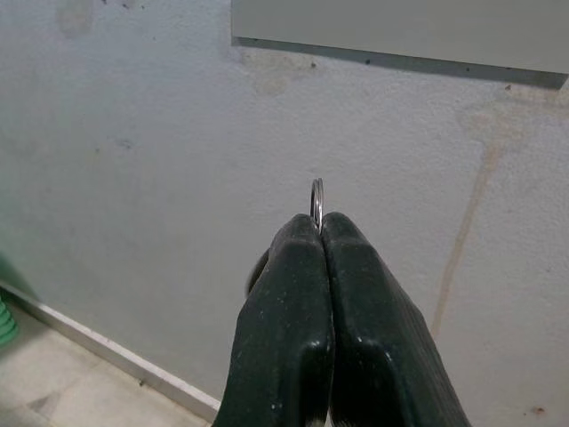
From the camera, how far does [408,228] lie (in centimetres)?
37.8

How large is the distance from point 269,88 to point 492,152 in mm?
222

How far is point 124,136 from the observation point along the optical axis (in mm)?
513

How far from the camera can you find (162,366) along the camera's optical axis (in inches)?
32.44

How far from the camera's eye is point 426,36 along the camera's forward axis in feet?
0.95

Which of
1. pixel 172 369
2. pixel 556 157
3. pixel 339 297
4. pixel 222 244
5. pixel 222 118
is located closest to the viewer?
pixel 339 297

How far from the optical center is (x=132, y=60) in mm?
442

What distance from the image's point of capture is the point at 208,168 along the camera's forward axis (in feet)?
1.53

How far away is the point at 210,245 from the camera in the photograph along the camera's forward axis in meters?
0.54

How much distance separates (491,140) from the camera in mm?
306

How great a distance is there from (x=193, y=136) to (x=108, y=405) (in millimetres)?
733

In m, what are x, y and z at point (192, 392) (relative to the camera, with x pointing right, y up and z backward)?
(-0.207, -0.408, -0.795)

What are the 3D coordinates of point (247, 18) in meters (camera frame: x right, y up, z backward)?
(-0.037, 0.190, -0.352)

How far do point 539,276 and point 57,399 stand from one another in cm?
100.5

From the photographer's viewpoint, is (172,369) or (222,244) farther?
(172,369)

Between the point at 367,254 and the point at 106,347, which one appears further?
the point at 106,347

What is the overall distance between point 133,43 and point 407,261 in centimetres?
41.2

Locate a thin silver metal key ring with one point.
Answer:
[317, 203]
